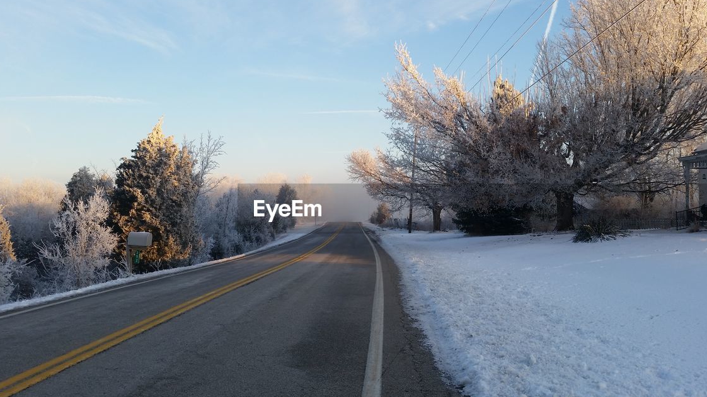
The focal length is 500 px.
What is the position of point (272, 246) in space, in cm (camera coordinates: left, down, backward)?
(596, 354, -3700)

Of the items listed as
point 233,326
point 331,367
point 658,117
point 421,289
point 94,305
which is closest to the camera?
point 331,367

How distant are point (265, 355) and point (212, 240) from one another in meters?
37.8

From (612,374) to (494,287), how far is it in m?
5.59

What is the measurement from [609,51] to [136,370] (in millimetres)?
18692

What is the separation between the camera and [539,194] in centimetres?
1915

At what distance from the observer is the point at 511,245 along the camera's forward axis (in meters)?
18.9

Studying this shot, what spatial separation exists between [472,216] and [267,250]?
12553 millimetres

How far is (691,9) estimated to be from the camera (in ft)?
52.6

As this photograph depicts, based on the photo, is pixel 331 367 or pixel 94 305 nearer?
pixel 331 367

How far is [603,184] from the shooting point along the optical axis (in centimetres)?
1954

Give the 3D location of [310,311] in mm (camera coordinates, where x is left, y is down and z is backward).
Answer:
(706, 1849, -8199)

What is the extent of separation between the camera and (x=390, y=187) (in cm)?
2609

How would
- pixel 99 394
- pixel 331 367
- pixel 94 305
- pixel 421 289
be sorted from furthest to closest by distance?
pixel 421 289
pixel 94 305
pixel 331 367
pixel 99 394

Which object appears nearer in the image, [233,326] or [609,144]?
[233,326]

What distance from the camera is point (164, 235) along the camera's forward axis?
28.4m

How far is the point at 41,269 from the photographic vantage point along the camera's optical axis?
41.1 metres

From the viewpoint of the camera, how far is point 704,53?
1606 cm

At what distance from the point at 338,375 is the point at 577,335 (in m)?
3.14

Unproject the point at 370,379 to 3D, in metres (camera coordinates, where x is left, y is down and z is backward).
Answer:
(-0.17, 1.73, -4.76)

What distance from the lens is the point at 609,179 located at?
62.3ft

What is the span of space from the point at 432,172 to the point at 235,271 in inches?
434

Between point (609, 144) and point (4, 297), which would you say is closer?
point (609, 144)
